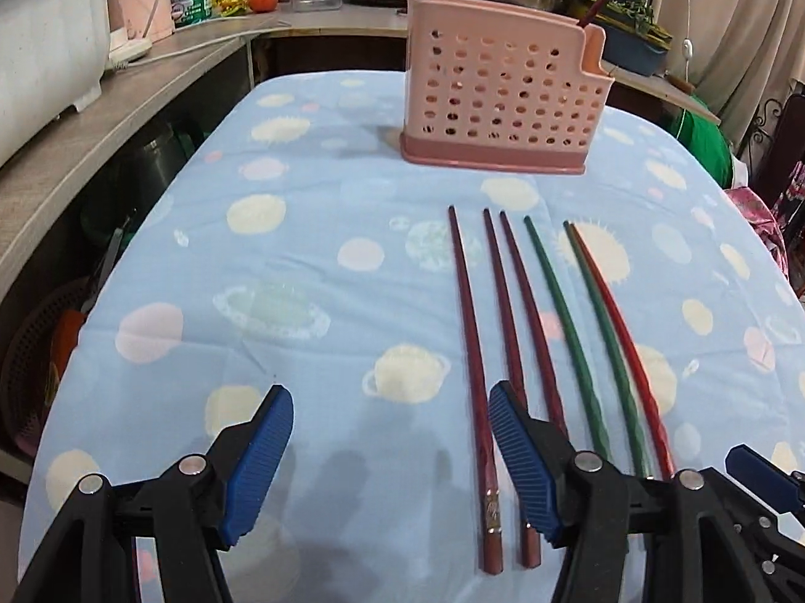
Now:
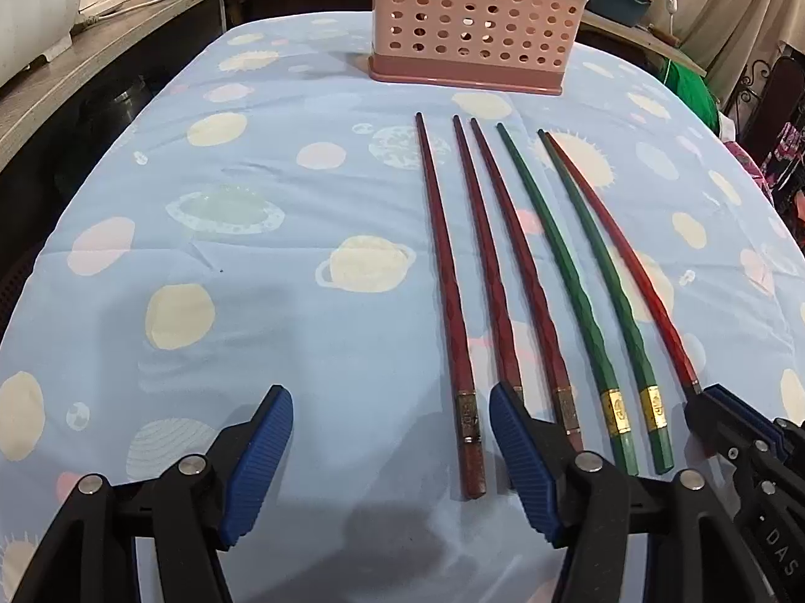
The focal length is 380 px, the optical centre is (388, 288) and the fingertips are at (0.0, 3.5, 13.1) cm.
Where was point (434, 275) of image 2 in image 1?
[466, 386]
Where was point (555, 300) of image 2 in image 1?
[569, 404]
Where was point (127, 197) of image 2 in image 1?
[171, 281]
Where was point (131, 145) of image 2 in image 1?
[170, 221]
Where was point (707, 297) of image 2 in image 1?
[708, 385]
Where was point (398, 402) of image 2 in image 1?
[432, 499]
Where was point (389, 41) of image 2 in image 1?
[422, 125]
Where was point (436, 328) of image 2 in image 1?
[467, 437]
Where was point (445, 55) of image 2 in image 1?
[476, 139]
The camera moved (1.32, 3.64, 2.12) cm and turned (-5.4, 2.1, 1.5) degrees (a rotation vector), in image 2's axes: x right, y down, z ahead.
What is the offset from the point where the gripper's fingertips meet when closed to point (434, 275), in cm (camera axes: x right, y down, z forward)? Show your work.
Match in image 1: (466, 386)
Lens distortion: small
Corrected for the turn = (466, 386) rotated by (5.4, -2.1, -1.5) degrees = (452, 346)
Disparity in y = 346 - 275 = 71 px
Pixels from centre = 346 - 288 = 58 px
Depth = (focal length × move down - pixels from centre × move ahead) / disparity = (380 × 3.64 - 58 × 2.12) / 71 = (1383.2 - 122.96) / 71 = 1260.24 / 71 = 17.7 cm
Right of the camera = (x - centre x) × depth / focal length = (434 - 388) × 17.7 / 380 = 2.1 cm
Down from the camera = (y - centre y) × depth / focal length = (275 - 288) × 17.7 / 380 = -0.6 cm
Offset = (right, down, depth) - fingertips = (2.1, -0.6, 17.7) - (0.0, 3.5, 13.1) = (2.1, -4.1, 4.6) cm
Is that point where the fingertips would close? no
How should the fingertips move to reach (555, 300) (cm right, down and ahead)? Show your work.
Match in image 1: (569, 404)
Lens distortion: too large to triangulate
Estimated depth ≈ 16.5 cm
Right of the camera ≈ 7.7 cm
Down from the camera ≈ 0.6 cm
Offset = (right, down, depth) - fingertips = (7.7, 0.6, 16.5) - (0.0, 3.5, 13.1) = (7.7, -2.9, 3.4) cm
Is that point where the fingertips would close? no
